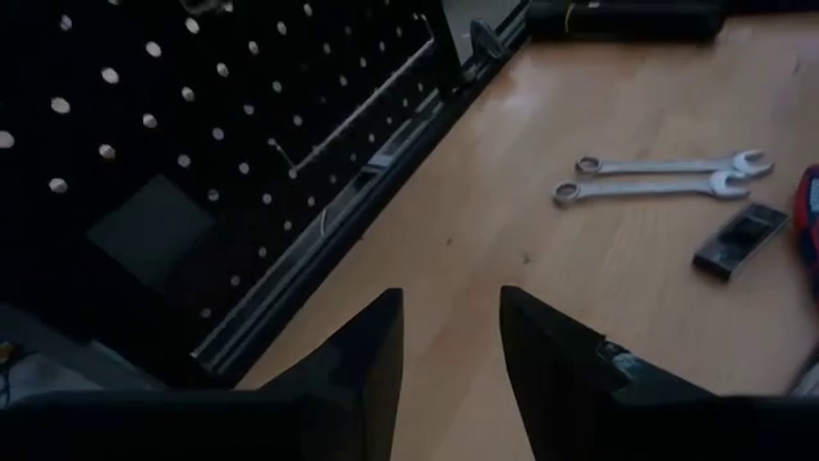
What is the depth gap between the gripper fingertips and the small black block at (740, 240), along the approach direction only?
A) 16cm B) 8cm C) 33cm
A
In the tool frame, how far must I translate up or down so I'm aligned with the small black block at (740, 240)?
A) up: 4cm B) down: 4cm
B
